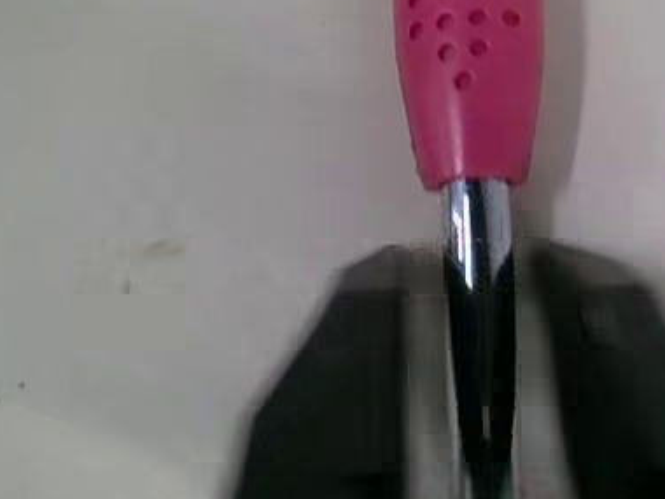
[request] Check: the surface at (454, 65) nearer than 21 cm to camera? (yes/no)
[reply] Yes
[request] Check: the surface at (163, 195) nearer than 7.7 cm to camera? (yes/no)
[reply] No
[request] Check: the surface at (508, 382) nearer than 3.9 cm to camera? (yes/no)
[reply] No
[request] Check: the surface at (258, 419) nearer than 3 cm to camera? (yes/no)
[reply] No
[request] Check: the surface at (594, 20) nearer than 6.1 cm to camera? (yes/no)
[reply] No
